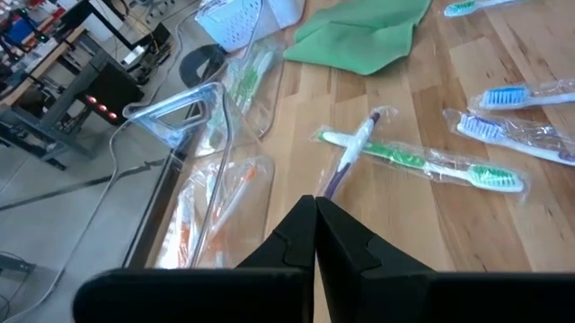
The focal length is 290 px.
The distance from the camera to the spot at (163, 36) exceeds that to the spot at (271, 93) by 361 cm.
The segment joining the spot at (271, 93) and the spot at (21, 194) has a length of 427 cm.
When the spot at (253, 130) and the spot at (438, 39) are compared by camera distance, the farther is the spot at (253, 130).
Between the spot at (306, 114) and the spot at (21, 194), the one that comes first in depth is the spot at (306, 114).
Measured from the camera, the spot at (473, 176) is 21 cm away.
The segment joining the spot at (163, 36) and the spot at (253, 130) has a length of 438 cm.
